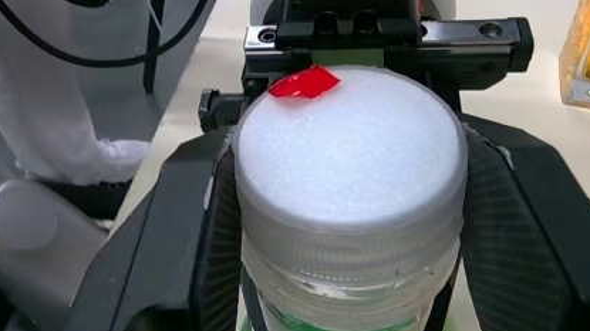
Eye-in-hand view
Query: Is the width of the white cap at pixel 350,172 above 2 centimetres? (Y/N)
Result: Y.
